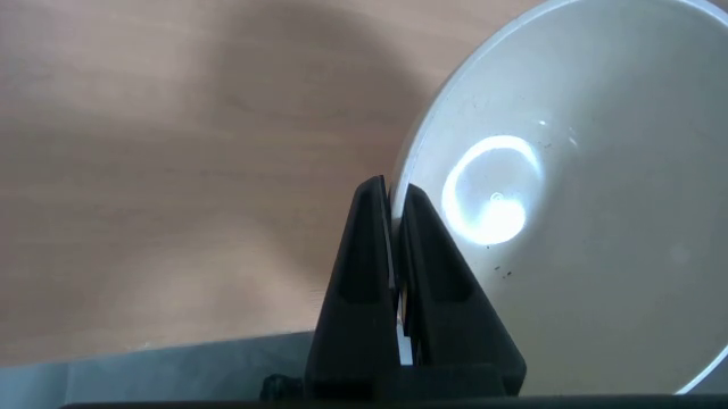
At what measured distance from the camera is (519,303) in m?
0.171

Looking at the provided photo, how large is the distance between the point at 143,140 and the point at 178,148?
1.4 cm

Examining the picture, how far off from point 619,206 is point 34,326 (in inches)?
9.53

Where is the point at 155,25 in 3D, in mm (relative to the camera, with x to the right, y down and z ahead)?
(-93, -82, 166)

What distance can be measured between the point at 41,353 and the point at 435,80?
0.225 m

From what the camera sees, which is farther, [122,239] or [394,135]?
[394,135]

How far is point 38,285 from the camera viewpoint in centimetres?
13.7

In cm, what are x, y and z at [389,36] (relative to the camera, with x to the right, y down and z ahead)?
(1.5, -9.8, 21.2)

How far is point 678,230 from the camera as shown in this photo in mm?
155

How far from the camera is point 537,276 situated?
0.175 m

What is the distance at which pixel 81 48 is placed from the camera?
153 millimetres

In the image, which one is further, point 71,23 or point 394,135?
point 394,135

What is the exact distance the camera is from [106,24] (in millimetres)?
158

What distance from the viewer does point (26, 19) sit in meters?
0.147

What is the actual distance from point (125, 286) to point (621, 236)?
8.40 inches

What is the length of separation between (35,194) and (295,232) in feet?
0.331

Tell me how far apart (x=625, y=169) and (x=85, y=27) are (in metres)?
0.239

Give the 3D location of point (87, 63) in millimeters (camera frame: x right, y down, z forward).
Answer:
(-115, -60, 153)

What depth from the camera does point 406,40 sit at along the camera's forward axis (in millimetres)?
216

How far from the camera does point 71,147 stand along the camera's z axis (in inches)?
5.79
